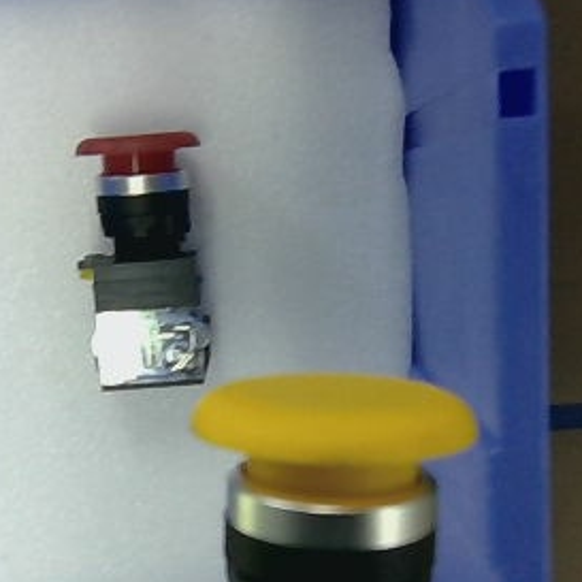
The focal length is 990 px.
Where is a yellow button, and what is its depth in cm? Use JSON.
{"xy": [320, 435], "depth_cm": 13.6}
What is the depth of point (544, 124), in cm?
22.3
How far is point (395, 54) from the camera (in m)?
0.33
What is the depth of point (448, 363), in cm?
28.7
